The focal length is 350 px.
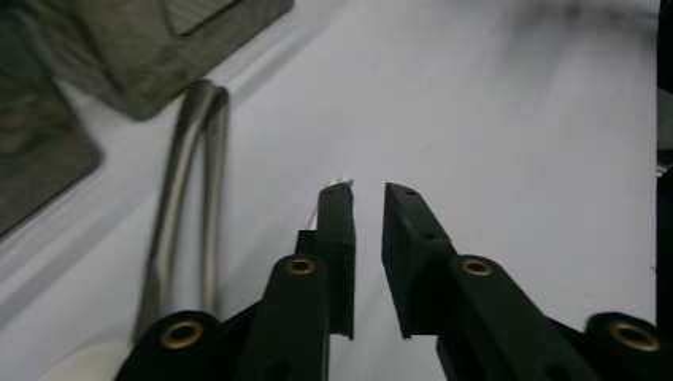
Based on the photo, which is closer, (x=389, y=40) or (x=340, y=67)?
(x=340, y=67)

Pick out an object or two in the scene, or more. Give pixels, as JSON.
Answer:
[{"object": "thin white stick", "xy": [313, 219]}]

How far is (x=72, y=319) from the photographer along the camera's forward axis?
0.132 meters

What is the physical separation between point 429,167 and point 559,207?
0.247 feet

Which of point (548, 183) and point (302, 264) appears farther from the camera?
point (548, 183)

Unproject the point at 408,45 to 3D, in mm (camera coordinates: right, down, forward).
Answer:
(53, -106, 251)

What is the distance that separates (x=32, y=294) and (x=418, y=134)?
0.649ft

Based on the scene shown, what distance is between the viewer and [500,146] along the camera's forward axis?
0.686ft

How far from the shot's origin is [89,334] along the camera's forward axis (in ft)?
0.429

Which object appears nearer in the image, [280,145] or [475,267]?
[475,267]

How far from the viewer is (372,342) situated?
142 mm

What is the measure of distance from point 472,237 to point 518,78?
14.2 centimetres

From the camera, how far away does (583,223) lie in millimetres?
187

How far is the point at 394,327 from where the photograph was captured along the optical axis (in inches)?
5.74

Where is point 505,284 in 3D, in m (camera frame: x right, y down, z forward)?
(0.032, 0.018, 0.064)

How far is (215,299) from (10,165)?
0.092 metres

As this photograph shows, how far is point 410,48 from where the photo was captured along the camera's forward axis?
0.820 ft

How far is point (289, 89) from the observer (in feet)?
0.695
